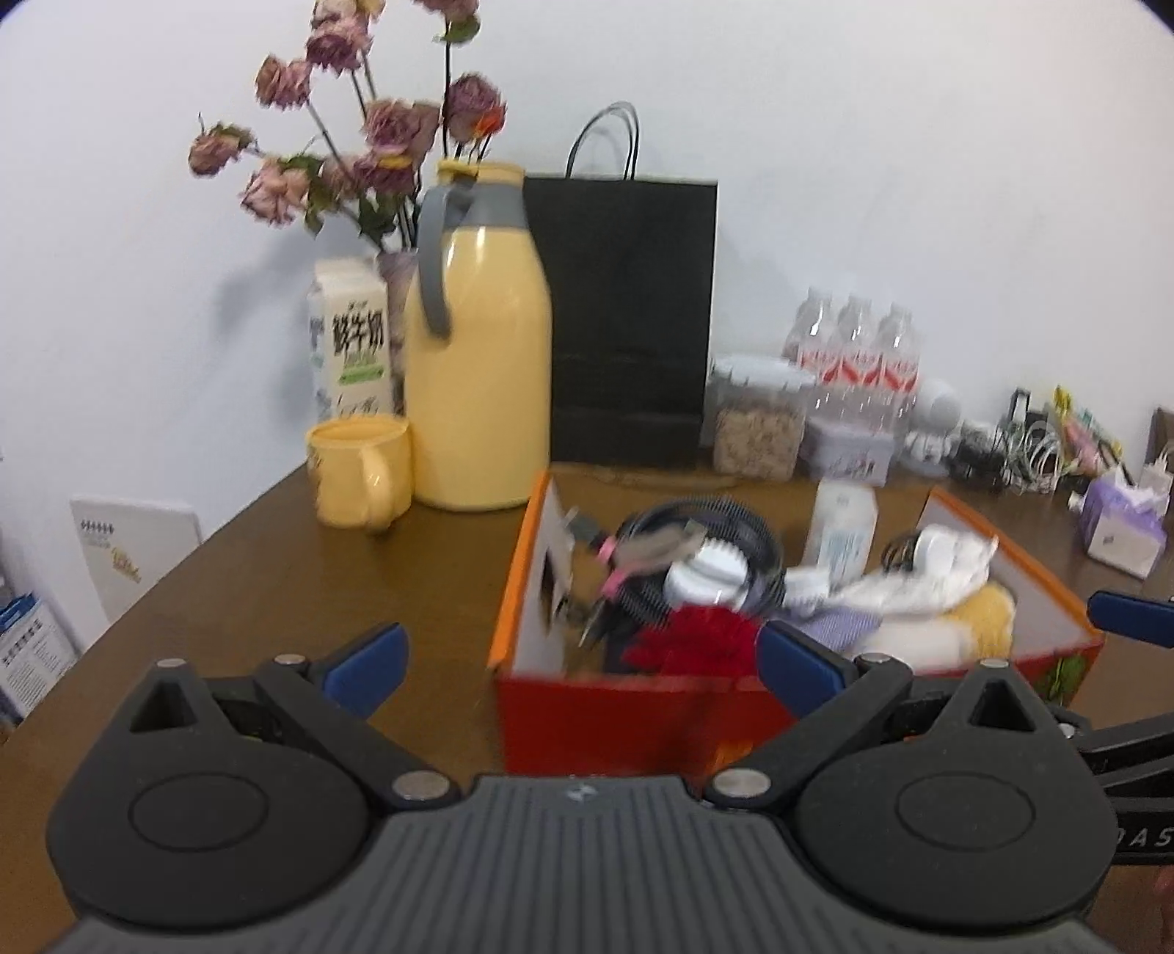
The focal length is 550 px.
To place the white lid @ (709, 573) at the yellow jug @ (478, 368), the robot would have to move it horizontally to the left in the image.
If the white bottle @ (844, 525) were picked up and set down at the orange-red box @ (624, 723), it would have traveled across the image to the left.
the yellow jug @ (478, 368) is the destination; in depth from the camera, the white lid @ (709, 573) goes farther
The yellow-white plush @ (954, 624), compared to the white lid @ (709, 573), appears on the right side in the image.
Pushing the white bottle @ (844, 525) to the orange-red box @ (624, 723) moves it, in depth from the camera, closer
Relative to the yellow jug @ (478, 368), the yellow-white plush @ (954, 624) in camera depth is closer.
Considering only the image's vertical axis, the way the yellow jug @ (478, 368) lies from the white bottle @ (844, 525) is up.
